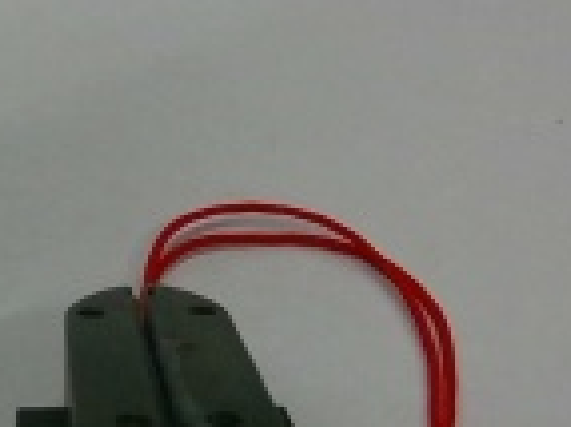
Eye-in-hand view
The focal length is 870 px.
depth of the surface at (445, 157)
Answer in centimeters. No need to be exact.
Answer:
Looks like 14 centimeters.
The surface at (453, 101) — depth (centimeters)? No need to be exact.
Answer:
I'd estimate 15 centimeters.
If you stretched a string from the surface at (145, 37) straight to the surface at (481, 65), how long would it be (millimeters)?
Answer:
They're about 54 millimeters apart.
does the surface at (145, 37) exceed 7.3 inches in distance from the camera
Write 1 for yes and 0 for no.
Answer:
0
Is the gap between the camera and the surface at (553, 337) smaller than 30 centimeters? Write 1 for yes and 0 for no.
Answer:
1
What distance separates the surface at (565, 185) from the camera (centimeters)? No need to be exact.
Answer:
I'd estimate 14 centimeters.
